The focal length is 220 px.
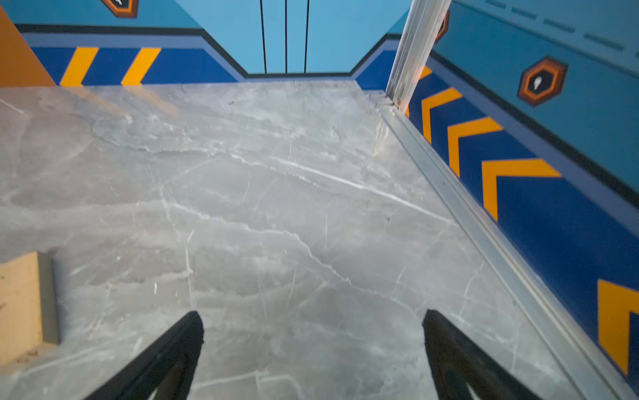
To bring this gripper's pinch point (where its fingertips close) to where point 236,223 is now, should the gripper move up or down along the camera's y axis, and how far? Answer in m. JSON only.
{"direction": "up", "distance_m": 0.023}

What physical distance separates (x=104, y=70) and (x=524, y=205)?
2.040ft

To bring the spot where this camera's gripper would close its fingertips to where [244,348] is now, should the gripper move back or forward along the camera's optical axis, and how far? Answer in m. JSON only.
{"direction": "forward", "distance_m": 0.067}

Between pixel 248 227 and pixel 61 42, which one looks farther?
pixel 61 42

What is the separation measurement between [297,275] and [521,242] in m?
0.292

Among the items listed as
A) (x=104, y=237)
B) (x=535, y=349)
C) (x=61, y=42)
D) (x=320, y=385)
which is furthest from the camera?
(x=61, y=42)

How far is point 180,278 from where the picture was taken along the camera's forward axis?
188 mm

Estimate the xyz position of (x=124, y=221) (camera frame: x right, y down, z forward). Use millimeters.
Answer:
(-181, 25, 215)

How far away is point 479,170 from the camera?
0.330m

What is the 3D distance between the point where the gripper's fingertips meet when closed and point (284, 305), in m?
0.096

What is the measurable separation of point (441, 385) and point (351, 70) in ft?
1.507

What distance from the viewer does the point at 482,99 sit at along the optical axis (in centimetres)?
31.4

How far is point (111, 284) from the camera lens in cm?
18.1

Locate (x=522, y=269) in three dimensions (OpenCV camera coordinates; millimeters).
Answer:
(221, 74, 236)

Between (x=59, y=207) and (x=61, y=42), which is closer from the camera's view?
(x=59, y=207)

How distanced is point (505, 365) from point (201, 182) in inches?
12.40

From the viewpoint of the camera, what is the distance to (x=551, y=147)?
244 mm

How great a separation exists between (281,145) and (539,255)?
0.341 metres

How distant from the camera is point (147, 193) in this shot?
238mm

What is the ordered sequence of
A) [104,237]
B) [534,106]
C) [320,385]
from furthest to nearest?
[534,106], [104,237], [320,385]

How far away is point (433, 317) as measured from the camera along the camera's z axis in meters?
0.088

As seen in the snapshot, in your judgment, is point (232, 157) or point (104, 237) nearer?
point (104, 237)

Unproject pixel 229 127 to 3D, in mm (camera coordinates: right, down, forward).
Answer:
(-119, -89, 322)

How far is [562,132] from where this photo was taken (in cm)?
23.4

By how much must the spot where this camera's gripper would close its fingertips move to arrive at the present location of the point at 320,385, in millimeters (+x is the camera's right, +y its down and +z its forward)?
(7, 71, 58)

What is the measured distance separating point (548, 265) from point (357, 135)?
0.892 feet

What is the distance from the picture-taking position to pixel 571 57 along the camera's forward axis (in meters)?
0.222
